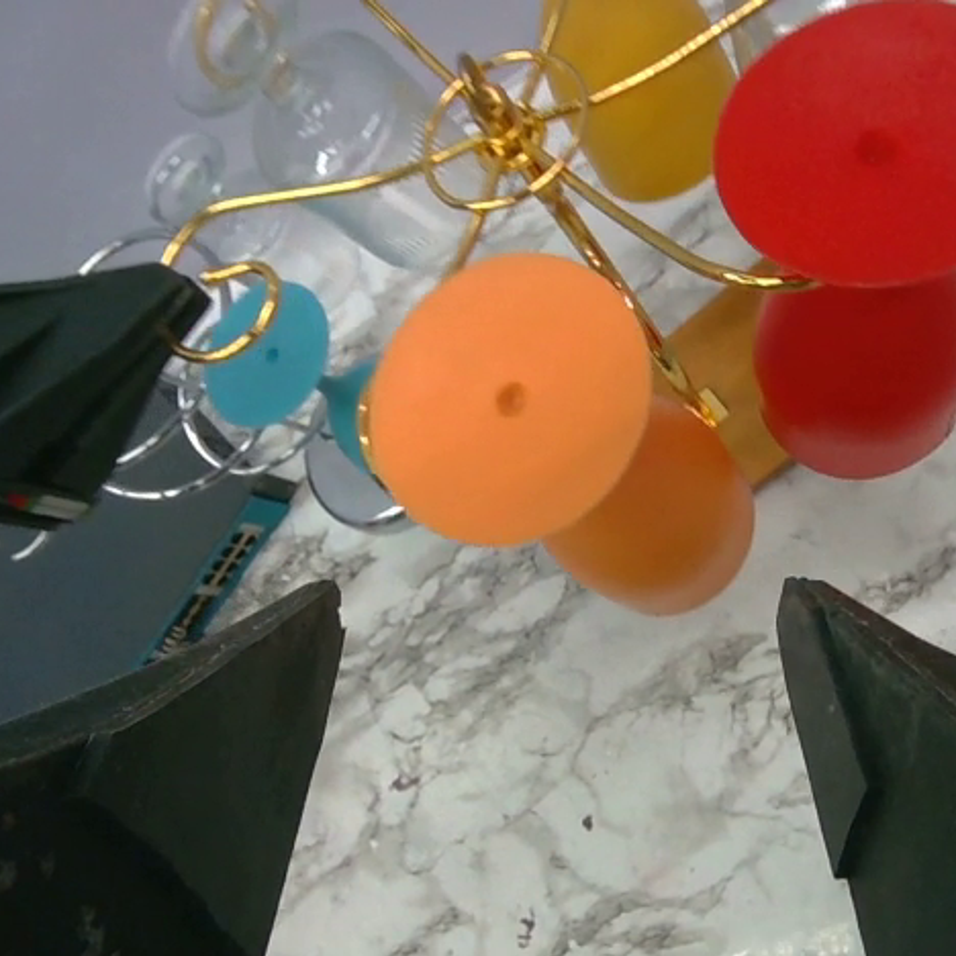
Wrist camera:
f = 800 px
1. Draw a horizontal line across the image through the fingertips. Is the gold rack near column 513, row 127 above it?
Yes.
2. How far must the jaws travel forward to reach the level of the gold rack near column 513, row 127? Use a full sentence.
Along the tool axis, the gold rack sits beyond the tool tip by 15.9 cm.
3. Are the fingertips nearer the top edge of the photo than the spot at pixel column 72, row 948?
Yes.
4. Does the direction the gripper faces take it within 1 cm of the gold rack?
No
